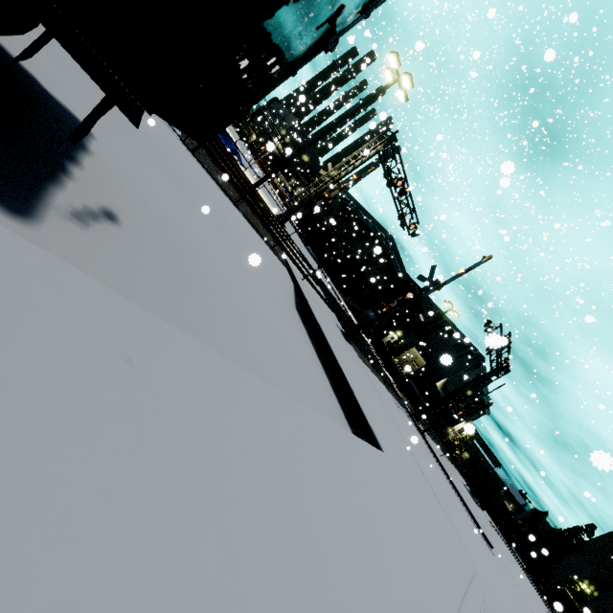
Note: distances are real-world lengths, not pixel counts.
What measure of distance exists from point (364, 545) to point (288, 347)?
404 centimetres

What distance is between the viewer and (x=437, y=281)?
44.7 feet

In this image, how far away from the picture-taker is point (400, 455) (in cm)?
848

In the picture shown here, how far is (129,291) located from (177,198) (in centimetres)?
368

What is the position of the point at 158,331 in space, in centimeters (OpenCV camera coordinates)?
(-104, 18, 215)

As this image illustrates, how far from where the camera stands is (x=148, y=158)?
5.82m

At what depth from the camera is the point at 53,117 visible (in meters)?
3.56

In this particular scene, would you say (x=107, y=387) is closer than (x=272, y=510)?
Yes

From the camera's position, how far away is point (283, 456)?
2.71 m

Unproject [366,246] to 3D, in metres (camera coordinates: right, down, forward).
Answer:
(8.92, -8.92, 45.69)

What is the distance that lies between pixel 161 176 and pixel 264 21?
4482 millimetres

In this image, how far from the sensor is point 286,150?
5523 millimetres

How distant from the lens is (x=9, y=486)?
1.00 metres

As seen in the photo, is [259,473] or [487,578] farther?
[487,578]

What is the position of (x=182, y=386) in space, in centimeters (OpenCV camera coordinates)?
(-82, 53, 203)

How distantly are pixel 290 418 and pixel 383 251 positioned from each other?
42.6 meters

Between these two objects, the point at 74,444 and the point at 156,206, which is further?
the point at 156,206

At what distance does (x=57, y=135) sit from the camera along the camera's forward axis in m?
3.43

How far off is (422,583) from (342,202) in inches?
2048

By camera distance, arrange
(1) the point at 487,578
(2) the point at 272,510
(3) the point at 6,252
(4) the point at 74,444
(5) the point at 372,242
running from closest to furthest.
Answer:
(4) the point at 74,444 < (3) the point at 6,252 < (2) the point at 272,510 < (1) the point at 487,578 < (5) the point at 372,242

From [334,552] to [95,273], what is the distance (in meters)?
3.09

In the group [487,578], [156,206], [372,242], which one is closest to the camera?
[156,206]

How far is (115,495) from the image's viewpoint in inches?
50.1
